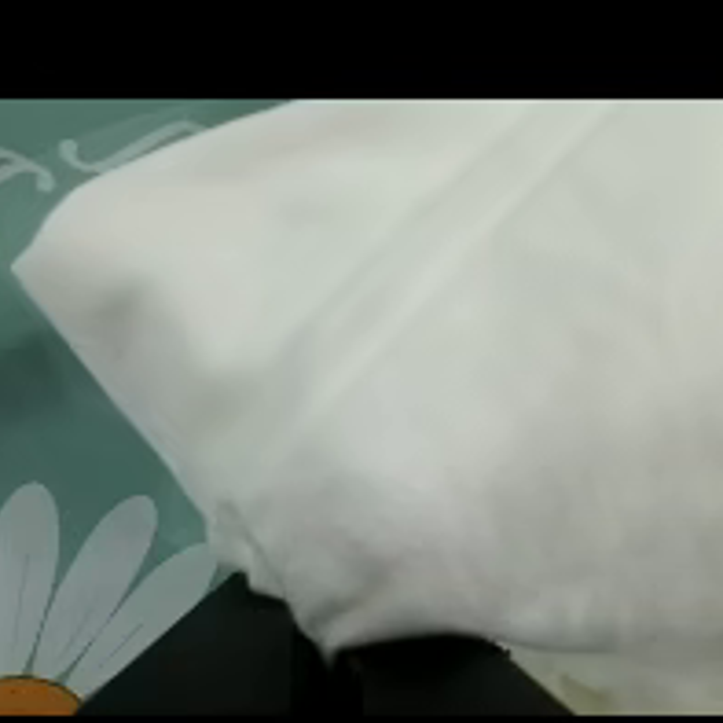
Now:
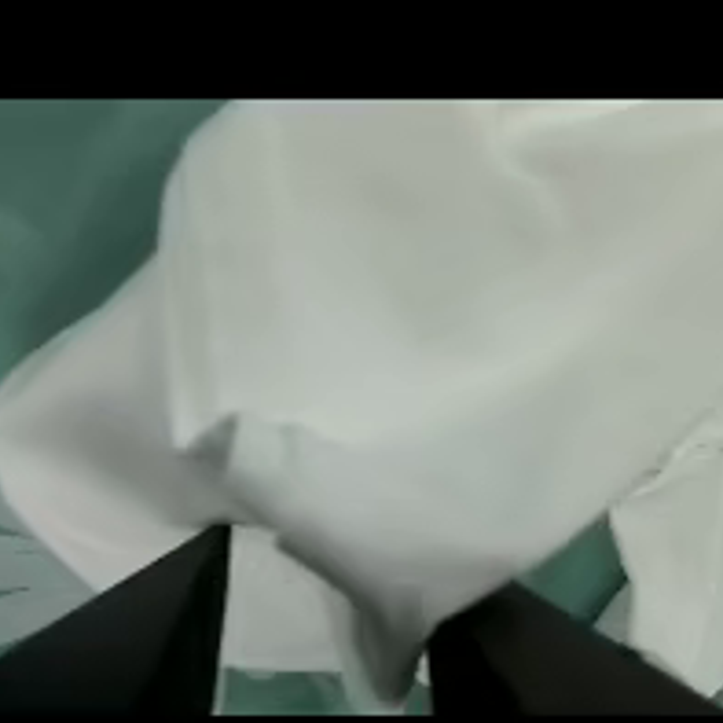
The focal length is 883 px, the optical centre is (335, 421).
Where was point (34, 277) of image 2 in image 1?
out of view
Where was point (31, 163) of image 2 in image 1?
out of view
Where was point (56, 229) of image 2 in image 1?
out of view
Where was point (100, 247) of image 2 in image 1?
out of view
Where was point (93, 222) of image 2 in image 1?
out of view
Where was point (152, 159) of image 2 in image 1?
out of view
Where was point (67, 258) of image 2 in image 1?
out of view
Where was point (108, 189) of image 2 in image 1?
out of view
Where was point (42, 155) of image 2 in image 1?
out of view
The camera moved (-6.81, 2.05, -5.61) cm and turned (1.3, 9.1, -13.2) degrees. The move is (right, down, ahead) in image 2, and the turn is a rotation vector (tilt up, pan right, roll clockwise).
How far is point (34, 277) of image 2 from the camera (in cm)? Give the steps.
Match in image 1: out of view, so can't triangulate
Estimated depth ~ 18.3 cm
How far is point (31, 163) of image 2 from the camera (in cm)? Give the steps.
Match in image 1: out of view, so can't triangulate
Estimated depth ~ 17.5 cm
